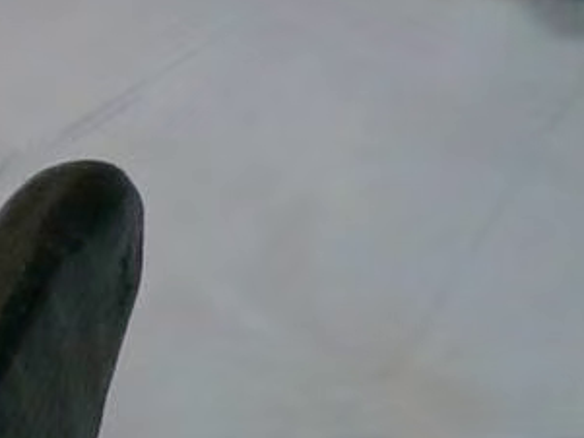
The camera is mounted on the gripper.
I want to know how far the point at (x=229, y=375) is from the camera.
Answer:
Around 157mm.
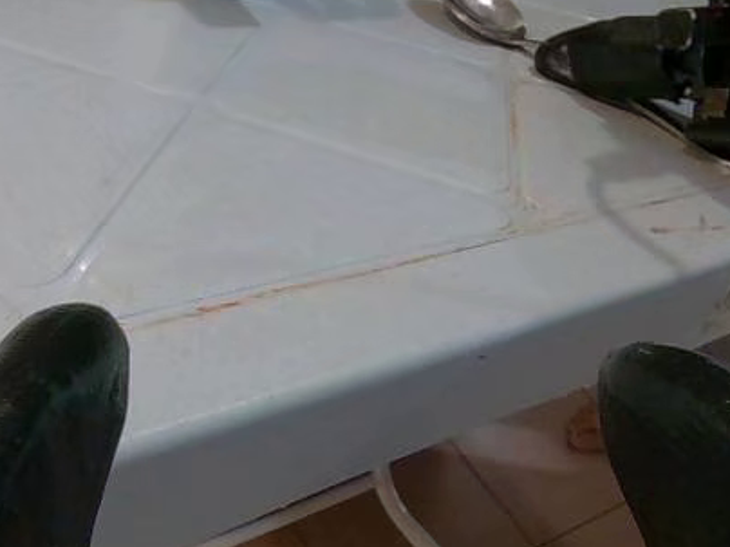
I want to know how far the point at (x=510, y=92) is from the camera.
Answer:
Around 307mm.
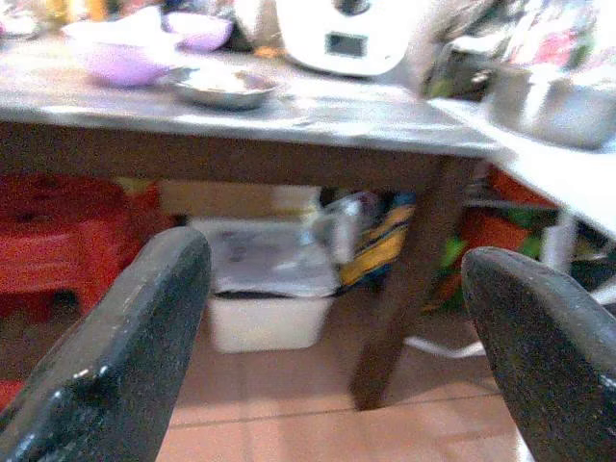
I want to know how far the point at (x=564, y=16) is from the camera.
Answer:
Around 868mm.
